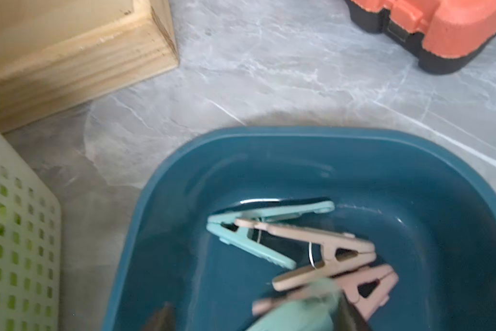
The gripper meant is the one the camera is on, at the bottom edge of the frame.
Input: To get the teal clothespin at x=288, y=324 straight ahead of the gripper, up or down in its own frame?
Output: Down
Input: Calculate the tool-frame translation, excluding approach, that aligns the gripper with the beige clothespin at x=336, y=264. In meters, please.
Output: Right by 0.045 meters, then down by 0.047 meters
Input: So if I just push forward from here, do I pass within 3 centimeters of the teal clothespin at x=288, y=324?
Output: Nope
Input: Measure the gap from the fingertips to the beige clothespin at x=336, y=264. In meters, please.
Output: ~0.095 meters
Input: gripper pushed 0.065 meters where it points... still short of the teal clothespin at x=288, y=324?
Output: Nope
